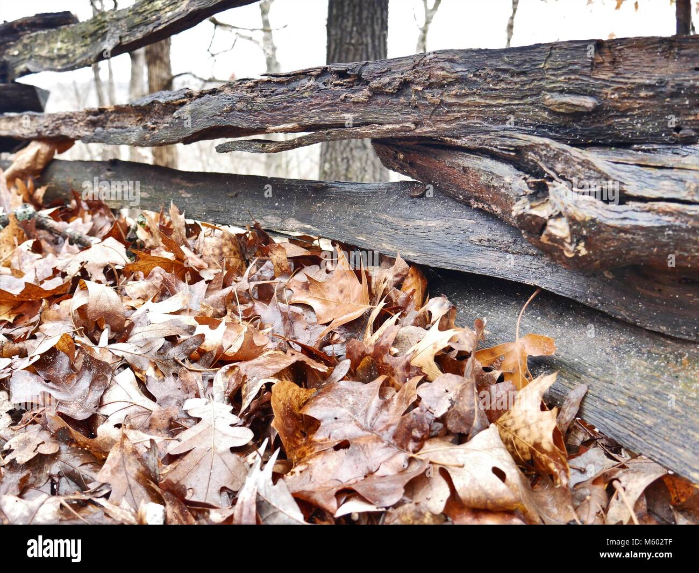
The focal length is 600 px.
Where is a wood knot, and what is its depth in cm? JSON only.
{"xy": [570, 102], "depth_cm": 62.0}
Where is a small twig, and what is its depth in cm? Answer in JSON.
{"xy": [625, 500], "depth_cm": 50.2}
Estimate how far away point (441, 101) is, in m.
0.691
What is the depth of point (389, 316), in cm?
69.1
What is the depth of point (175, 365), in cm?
62.6
